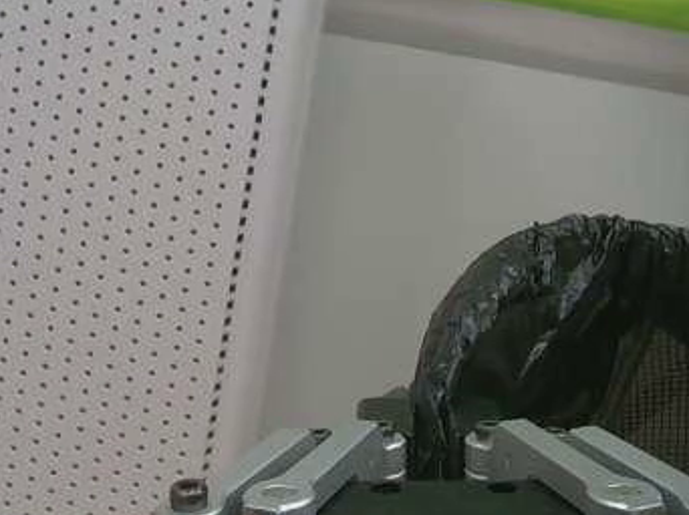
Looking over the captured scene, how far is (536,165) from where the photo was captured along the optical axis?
1.125 m

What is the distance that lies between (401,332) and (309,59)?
0.576 metres

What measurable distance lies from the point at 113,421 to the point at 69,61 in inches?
11.58

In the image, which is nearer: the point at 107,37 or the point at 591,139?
the point at 107,37

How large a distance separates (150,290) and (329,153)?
518mm

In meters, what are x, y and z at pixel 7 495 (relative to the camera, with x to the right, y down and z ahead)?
(-0.279, 0.198, 0.679)

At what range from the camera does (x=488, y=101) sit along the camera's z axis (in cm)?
111.3

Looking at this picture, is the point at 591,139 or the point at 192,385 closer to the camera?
the point at 192,385

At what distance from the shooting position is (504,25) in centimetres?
109.8

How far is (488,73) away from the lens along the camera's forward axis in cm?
110.7

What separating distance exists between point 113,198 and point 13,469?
0.243 meters

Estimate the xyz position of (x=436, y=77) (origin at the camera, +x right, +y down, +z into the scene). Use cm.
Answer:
(13.0, -25.4, 110.9)

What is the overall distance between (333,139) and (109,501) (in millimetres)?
604

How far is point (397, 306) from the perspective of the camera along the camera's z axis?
45.45 inches

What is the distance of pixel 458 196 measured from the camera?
113.2cm

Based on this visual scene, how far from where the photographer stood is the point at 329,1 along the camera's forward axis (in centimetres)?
107.8

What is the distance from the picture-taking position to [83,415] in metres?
0.670

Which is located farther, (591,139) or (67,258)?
(591,139)

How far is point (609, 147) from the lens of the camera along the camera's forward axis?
1.121 m

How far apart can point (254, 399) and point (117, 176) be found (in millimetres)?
221

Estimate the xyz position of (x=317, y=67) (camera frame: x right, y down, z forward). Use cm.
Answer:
(-3.6, -26.2, 108.9)
